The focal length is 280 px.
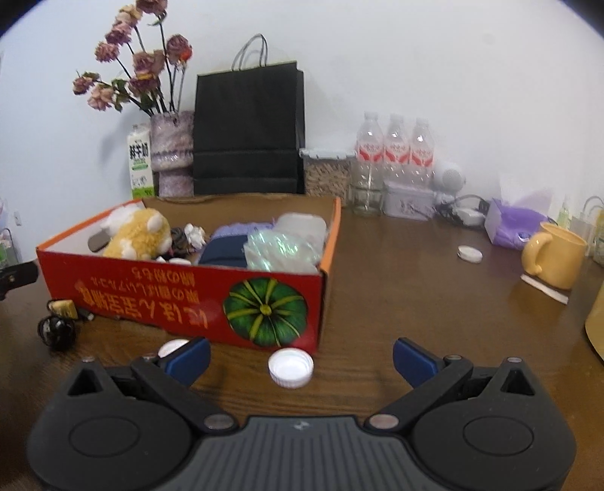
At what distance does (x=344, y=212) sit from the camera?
1.862 ft

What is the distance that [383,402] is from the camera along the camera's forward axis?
0.165 meters

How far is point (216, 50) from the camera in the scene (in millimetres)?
549

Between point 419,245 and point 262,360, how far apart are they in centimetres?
32.1

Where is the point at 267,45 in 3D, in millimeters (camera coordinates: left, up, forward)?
(89, 575, 534)

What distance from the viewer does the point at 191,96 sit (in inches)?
24.23

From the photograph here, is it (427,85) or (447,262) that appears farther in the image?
(427,85)

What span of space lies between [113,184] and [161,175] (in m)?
0.328

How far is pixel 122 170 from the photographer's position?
2.431 ft

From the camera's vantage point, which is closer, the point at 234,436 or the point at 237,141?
the point at 234,436

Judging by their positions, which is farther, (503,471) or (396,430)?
(396,430)

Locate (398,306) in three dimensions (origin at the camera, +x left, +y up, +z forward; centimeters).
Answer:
(-9.4, -3.3, 26.4)

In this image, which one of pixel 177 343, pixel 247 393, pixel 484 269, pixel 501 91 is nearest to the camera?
pixel 247 393

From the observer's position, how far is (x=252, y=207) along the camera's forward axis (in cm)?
38.8

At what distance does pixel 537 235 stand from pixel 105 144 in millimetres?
1152

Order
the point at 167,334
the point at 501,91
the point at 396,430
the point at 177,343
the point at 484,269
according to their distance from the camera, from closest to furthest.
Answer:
the point at 396,430
the point at 177,343
the point at 167,334
the point at 484,269
the point at 501,91

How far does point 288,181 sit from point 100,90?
0.531m

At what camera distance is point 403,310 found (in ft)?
0.850

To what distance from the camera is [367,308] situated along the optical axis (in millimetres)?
263

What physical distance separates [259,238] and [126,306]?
0.134m

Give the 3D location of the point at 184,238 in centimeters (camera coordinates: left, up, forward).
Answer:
(16.8, 4.9, 37.3)

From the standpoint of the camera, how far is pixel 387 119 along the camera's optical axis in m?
0.582

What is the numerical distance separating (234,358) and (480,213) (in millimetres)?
609
